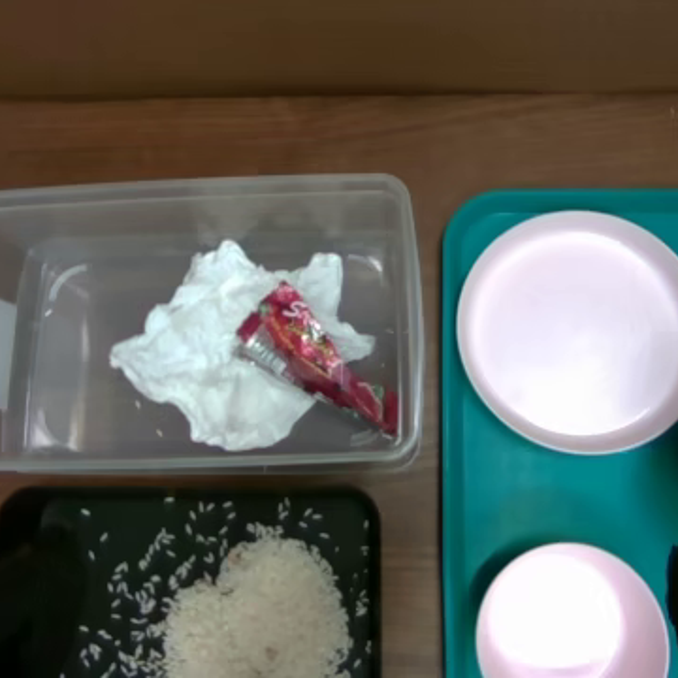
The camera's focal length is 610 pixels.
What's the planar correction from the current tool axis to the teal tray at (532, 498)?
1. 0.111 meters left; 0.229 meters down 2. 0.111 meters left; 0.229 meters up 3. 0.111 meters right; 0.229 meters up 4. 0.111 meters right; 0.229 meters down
4.
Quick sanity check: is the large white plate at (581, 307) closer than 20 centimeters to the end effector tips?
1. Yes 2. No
2.
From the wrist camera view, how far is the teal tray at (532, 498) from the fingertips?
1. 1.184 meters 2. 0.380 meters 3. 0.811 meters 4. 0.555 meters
2.
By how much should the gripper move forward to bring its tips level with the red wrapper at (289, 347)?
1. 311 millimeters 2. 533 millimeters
1.
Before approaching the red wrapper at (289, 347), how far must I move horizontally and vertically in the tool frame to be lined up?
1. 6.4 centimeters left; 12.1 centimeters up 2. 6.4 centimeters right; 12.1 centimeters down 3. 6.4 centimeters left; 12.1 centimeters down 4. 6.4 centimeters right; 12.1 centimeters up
3.
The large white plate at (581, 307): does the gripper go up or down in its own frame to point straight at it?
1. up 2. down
2.
